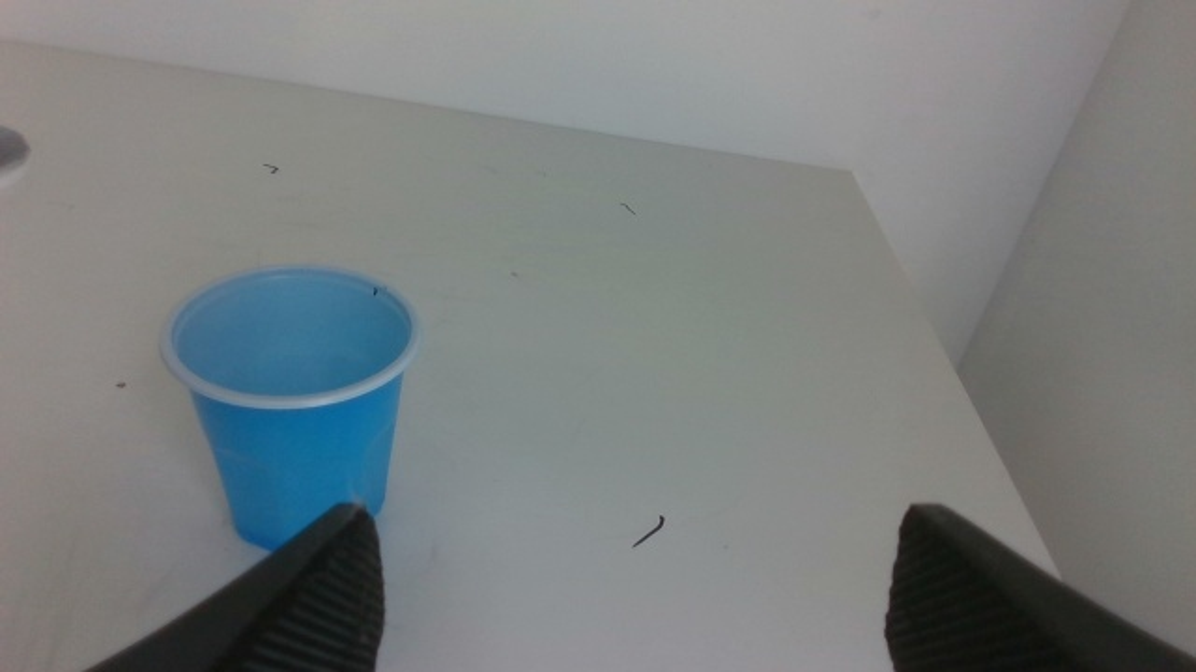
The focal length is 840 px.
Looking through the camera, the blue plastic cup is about 29cm away.
